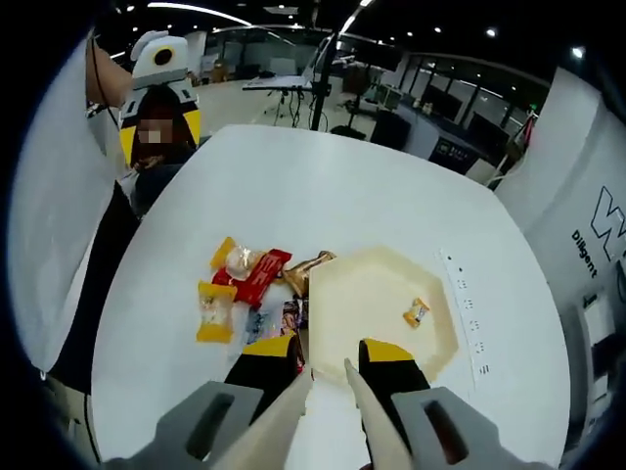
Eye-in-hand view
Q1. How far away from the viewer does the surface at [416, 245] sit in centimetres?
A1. Maybe 36.5 centimeters.

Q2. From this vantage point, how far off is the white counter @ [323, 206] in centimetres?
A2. Maybe 37.7 centimeters.

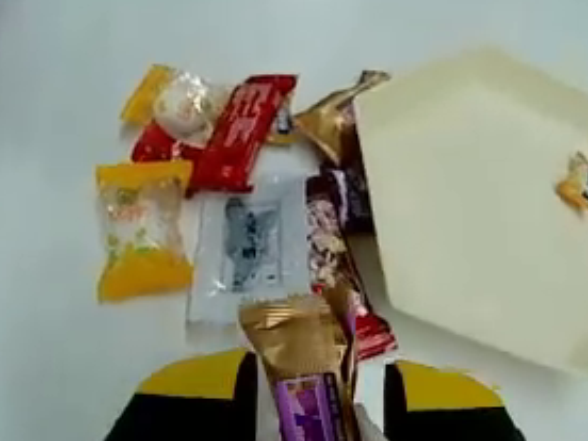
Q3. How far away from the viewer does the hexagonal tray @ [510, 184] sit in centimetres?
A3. Maybe 25.1 centimeters.

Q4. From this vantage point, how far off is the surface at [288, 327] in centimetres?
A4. Maybe 13.7 centimeters.

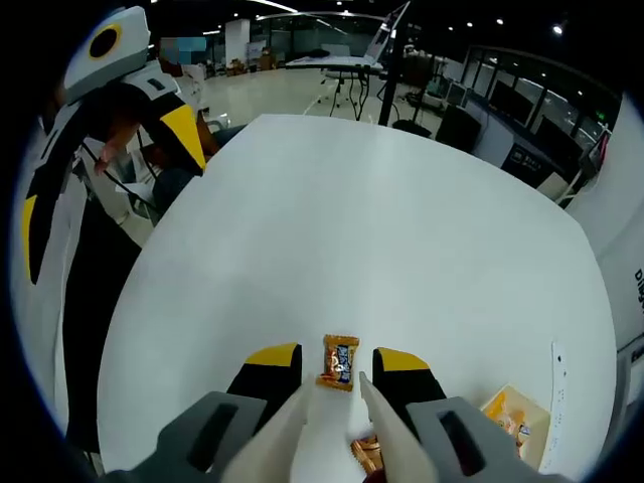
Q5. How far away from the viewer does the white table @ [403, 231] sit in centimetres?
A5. Maybe 23.7 centimeters.

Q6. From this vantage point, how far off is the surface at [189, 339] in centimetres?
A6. Maybe 14.5 centimeters.

